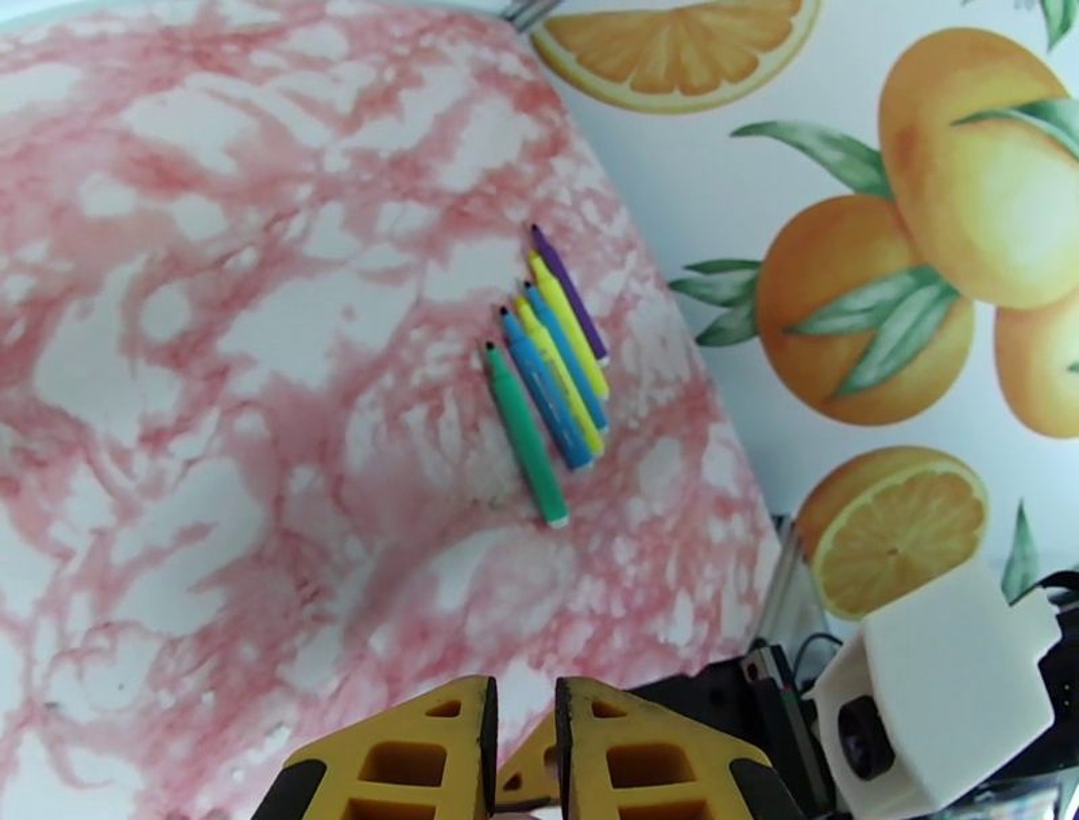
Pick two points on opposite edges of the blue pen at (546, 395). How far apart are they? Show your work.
Real size ~ 11.8 cm
Endpoints: (500, 309), (584, 466)
Apparent size = sqrt((584 - 500)**2 + (466 - 309)**2) = 178 px
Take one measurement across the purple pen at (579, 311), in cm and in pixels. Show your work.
Real size ~ 12.1 cm
Endpoints: (531, 225), (608, 361)
Apparent size = sqrt((608 - 531)**2 + (361 - 225)**2) = 156 px
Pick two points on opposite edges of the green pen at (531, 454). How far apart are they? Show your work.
Real size ~ 12.2 cm
Endpoints: (487, 343), (559, 526)
Apparent size = sqrt((559 - 487)**2 + (526 - 343)**2) = 197 px
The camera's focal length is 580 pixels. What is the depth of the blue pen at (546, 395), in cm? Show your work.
Depth = focal length * real size / apparent size = 580 * 11.8 / 178 = 38.4 cm
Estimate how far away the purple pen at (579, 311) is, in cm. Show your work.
Depth = focal length * real size / apparent size = 580 * 12.1 / 156 = 45.0 cm
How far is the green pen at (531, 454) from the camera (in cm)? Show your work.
Depth = focal length * real size / apparent size = 580 * 12.2 / 197 = 35.9 cm
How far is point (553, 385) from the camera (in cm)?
37.9
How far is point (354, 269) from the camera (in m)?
0.30
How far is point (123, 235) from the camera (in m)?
0.21
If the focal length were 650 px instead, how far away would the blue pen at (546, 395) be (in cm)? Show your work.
Depth = focal length * real size / apparent size = 650 * 11.8 / 178 = 43.1 cm
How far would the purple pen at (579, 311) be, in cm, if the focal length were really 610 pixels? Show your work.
Depth = focal length * real size / apparent size = 610 * 12.1 / 156 = 47.3 cm
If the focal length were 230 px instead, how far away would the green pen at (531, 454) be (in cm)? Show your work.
Depth = focal length * real size / apparent size = 230 * 12.2 / 197 = 14.2 cm
